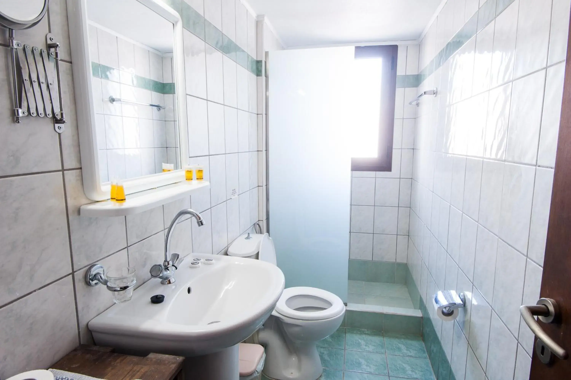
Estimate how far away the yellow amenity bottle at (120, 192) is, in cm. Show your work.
Edge pixels: (120, 180), (120, 202)
Physical span ≈ 6.2 cm
Span in the image = 202 − 180 = 22 px
Focal length ≈ 320 px
Depth = focal length × physical span ÷ span in the image = 320 × 6.2 ÷ 22 = 90.2 cm
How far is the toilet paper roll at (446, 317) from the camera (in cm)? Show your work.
Edge pixels: (435, 308), (460, 307)
Physical span ≈ 12.2 cm
Span in the image = √((460 − 435)² + (308 − 307)²) = 25 px
Depth = focal length × physical span ÷ span in the image = 320 × 12.2 ÷ 25 = 156.2 cm
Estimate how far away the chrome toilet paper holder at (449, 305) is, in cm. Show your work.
Edge pixels: (433, 301), (465, 301)
Physical span ≈ 15.3 cm
Span in the image = 465 − 433 = 32 px
Depth = focal length × physical span ÷ span in the image = 320 × 15.3 ÷ 32 = 153.0 cm
